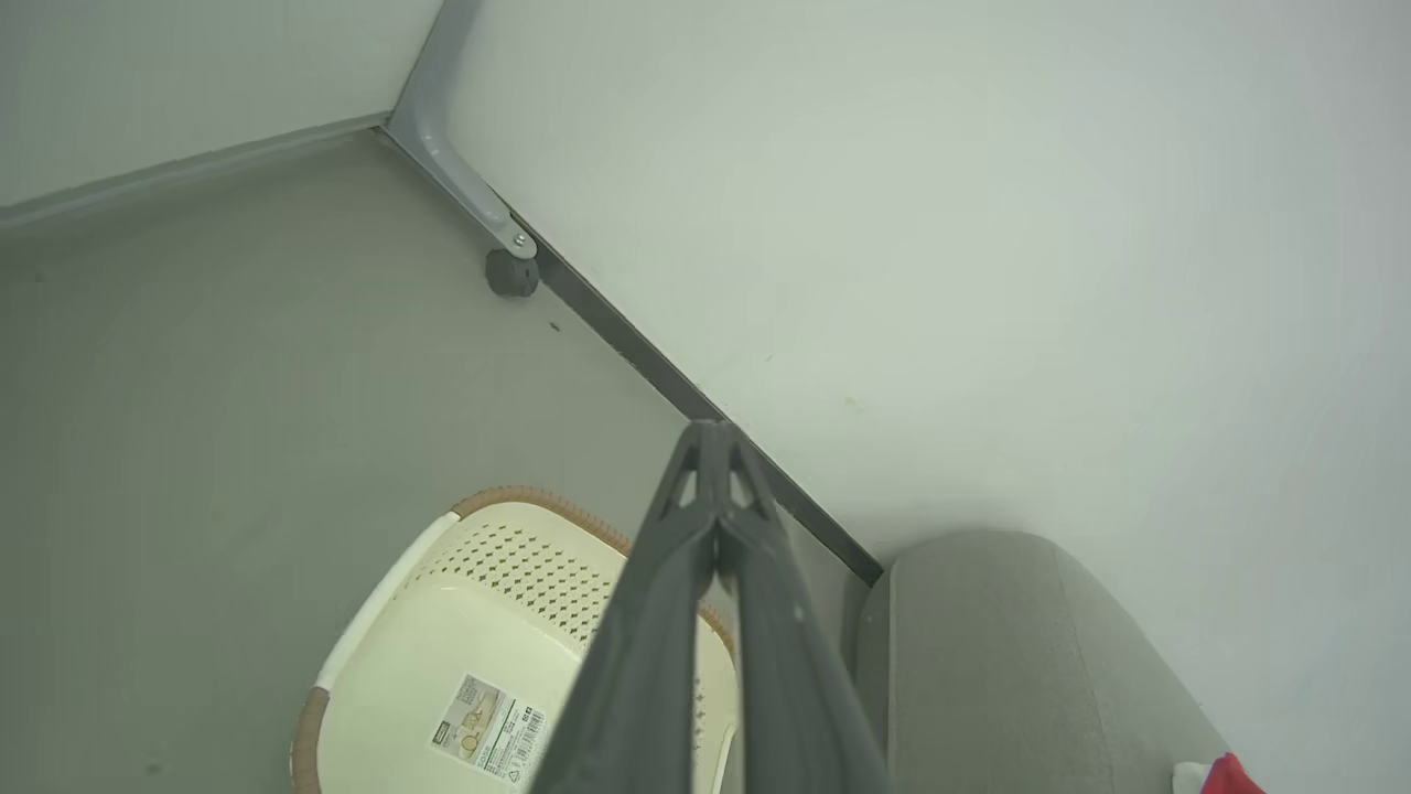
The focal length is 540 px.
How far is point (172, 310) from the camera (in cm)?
42.6
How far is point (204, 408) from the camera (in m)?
0.414
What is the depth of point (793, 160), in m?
0.566
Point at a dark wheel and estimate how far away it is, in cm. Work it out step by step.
Pixel: (512, 274)
Edge pixels: (485, 271), (538, 275)
Size in pixels = √((538 − 485)² + (275 − 271)²) = 53 px
True size ≈ 6.7 cm
Depth = focal length × true size ÷ size in pixels = 540 × 6.7 ÷ 53 = 68.3 cm
